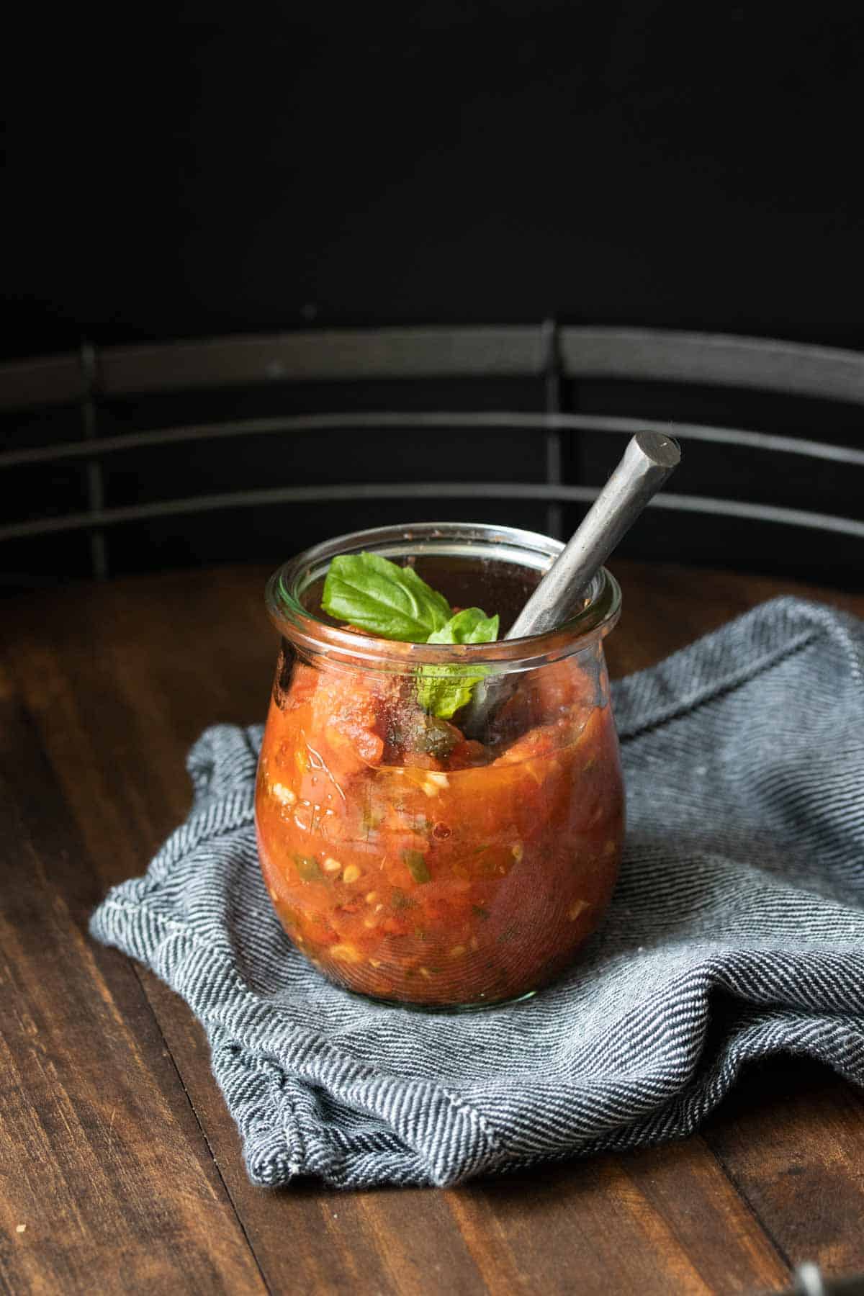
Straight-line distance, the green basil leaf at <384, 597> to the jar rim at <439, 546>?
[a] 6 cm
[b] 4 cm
b
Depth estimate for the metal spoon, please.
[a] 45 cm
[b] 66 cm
a
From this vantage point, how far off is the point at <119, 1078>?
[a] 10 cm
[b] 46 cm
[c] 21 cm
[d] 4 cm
b
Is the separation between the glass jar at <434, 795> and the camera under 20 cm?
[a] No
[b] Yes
a
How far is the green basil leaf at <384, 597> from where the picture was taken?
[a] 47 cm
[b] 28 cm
a
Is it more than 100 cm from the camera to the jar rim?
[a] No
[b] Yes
a
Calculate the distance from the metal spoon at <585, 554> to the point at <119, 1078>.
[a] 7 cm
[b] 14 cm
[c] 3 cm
b
